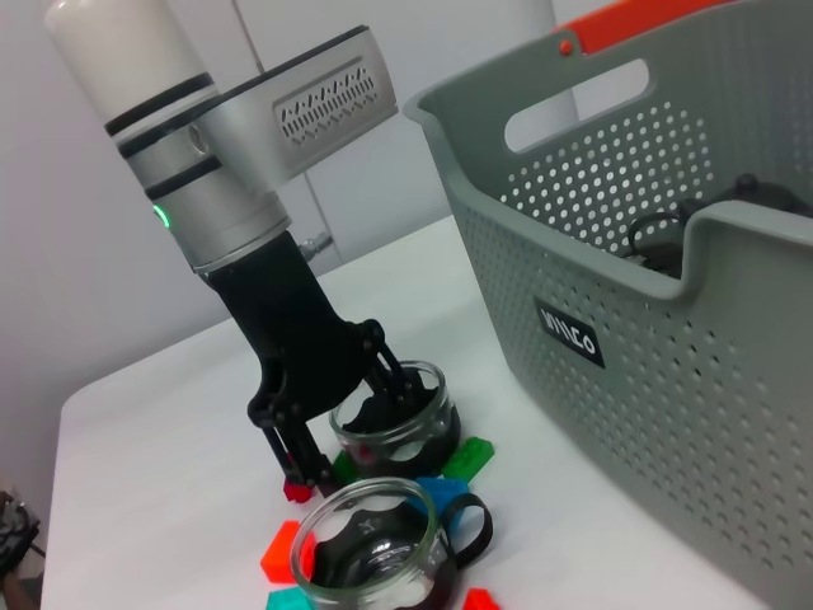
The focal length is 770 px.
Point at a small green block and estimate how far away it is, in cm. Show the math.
Pixel: (473, 456)
Opposite edges: (452, 478), (485, 441)
Size in the image = √((485 - 452)² + (478 - 441)²) = 50 px
True size ≈ 3.1 cm
Depth = focal length · true size / size in the image = 770 · 3.1 / 50 = 47.7 cm
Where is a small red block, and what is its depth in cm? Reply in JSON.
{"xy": [275, 562], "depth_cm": 42.5}
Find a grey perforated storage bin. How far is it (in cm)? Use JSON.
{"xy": [692, 413], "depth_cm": 29.1}
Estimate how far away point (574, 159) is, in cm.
52.4
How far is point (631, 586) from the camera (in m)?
0.354
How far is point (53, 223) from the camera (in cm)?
72.0
